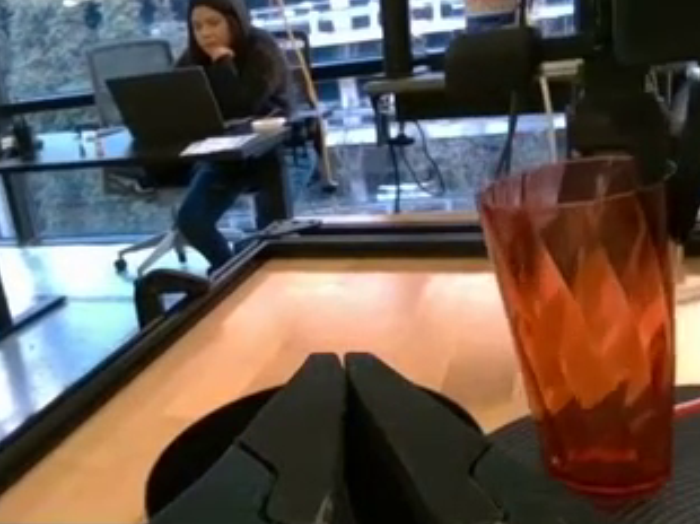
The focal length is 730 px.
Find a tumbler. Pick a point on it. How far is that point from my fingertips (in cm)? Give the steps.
Where the fingertips would meet: pixel (342, 390), depth ≈ 11.0 cm
Tumbler: pixel (585, 328), depth ≈ 34.2 cm
Ahead = object depth − fingertip depth = 34.2 − 11.0 = 23.2 cm
Right of the fingertips ≈ 13.6 cm
Down from the fingertips ≈ 1.2 cm
Straight-line distance = √(ahead² + right² + down²) = √(23.2² + 13.6² + 1.2²) = 26.9 cm
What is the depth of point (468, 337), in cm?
56.6
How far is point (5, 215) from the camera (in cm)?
398.7
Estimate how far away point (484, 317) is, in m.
0.600
